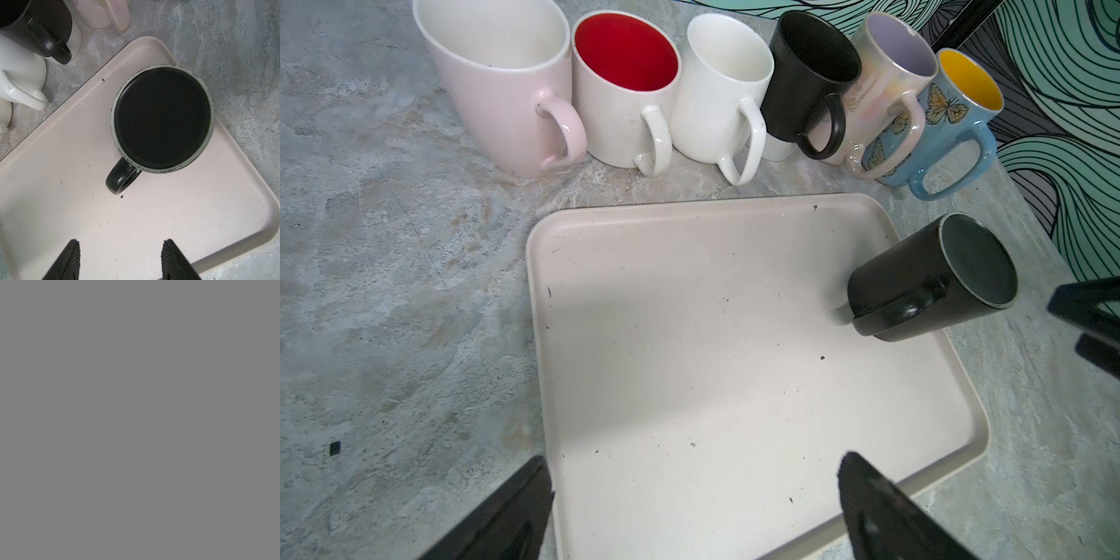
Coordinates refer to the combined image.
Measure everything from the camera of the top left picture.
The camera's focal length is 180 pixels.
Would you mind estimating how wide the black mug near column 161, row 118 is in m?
0.077
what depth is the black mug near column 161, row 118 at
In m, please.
0.134
